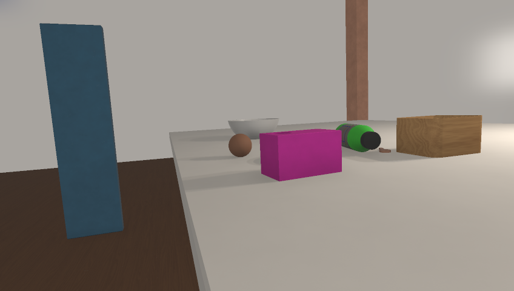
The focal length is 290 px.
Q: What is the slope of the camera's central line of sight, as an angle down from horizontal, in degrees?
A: 7
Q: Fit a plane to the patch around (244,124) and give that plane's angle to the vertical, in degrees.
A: 18
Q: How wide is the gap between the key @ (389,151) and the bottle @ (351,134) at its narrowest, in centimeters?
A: 1.1
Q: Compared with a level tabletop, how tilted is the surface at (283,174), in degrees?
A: 90
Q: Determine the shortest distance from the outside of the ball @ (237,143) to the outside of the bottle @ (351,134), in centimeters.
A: 17.3
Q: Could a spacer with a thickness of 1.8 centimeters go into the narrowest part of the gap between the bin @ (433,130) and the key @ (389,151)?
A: no
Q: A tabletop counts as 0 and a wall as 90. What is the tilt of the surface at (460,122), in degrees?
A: 90
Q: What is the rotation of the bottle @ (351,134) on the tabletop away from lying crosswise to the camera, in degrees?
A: 86
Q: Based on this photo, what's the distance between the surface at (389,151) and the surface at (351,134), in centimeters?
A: 6.9
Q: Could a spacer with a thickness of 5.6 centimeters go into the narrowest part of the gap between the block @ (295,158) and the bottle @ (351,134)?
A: yes
